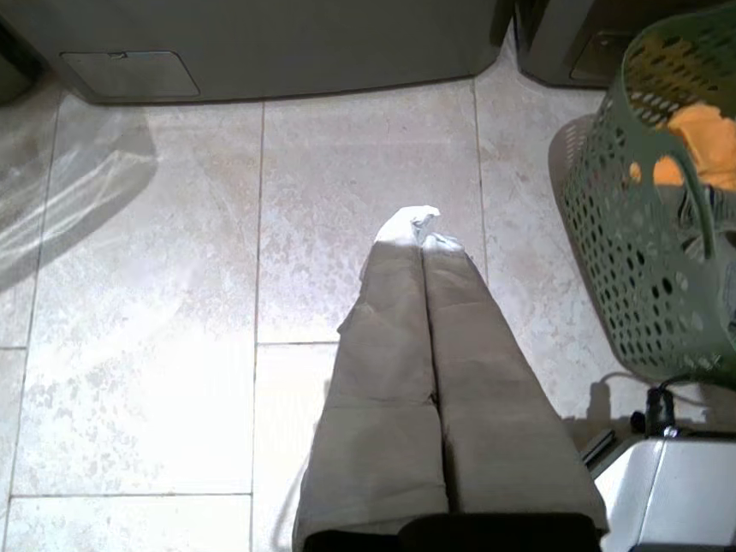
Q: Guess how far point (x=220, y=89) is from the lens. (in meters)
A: about 0.840 meters
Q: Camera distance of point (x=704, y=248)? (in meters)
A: about 0.469 meters
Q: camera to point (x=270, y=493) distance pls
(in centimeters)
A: about 74.8 centimeters
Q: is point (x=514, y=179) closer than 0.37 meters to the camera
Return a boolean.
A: false
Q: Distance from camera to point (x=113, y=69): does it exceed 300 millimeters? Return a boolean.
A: true
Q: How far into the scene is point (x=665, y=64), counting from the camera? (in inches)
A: about 24.9 inches
